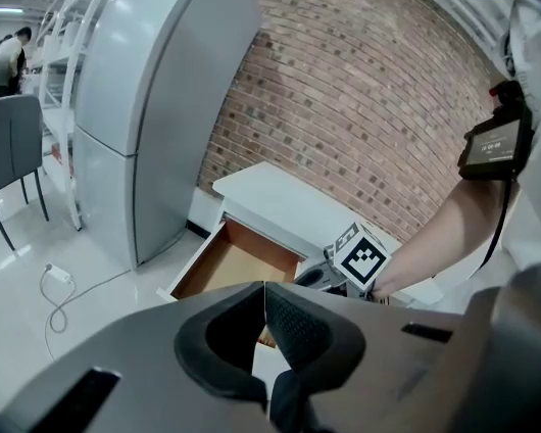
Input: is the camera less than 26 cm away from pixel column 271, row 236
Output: No
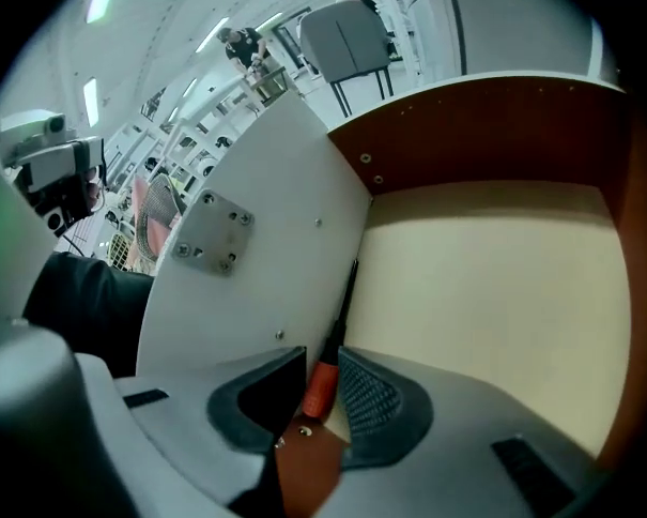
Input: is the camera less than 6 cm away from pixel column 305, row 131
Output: No
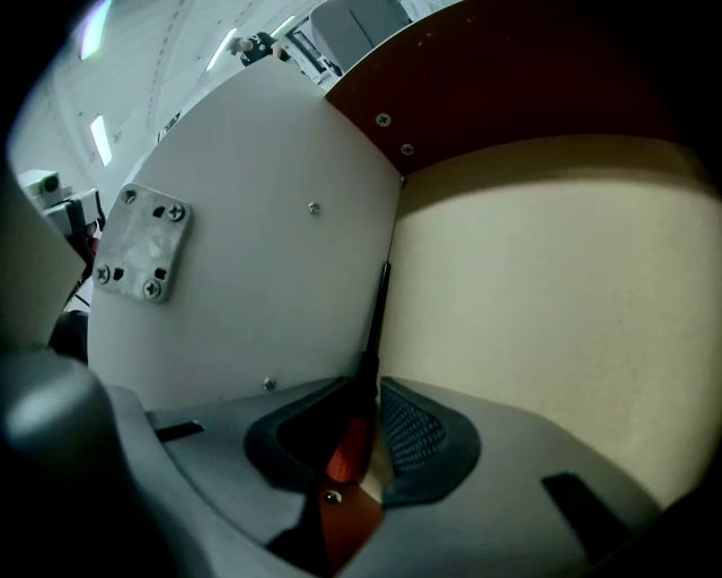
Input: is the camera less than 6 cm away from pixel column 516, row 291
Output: No
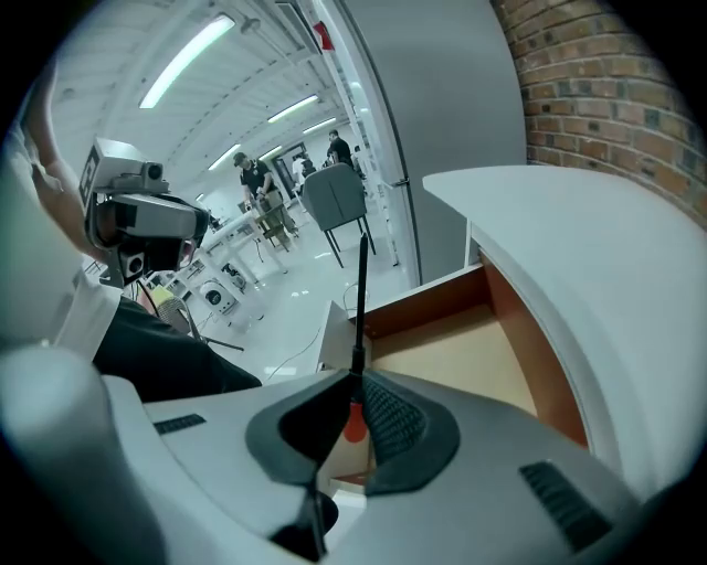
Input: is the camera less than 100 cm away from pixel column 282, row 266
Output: No
